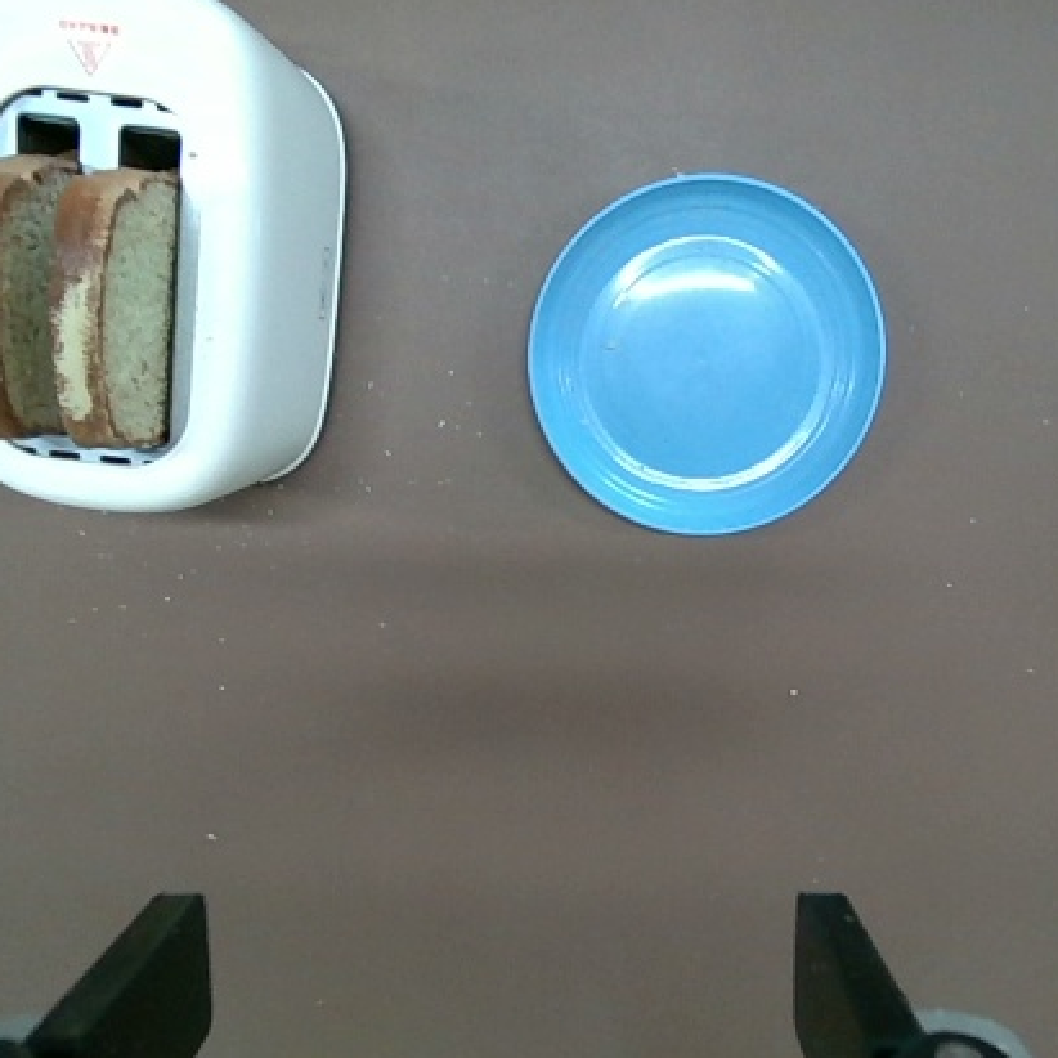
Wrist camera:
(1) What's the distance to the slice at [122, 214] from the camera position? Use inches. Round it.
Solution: Around 14 in
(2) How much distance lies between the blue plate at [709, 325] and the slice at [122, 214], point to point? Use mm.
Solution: Around 320 mm
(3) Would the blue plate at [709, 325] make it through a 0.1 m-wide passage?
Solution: No
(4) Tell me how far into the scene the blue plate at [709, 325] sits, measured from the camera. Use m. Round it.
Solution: Around 0.57 m
